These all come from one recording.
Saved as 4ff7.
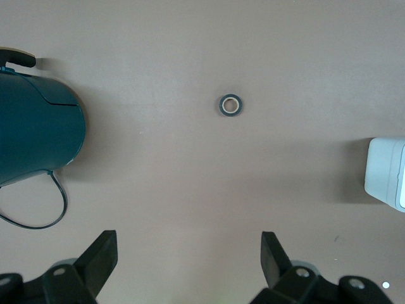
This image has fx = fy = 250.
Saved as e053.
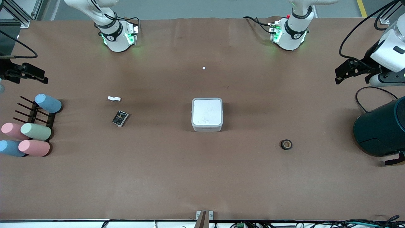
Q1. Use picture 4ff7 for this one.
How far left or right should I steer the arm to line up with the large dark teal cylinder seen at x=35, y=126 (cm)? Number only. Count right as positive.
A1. -29.9

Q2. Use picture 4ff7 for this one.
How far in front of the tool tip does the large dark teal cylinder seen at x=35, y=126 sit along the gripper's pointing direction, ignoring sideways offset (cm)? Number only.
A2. 28.8

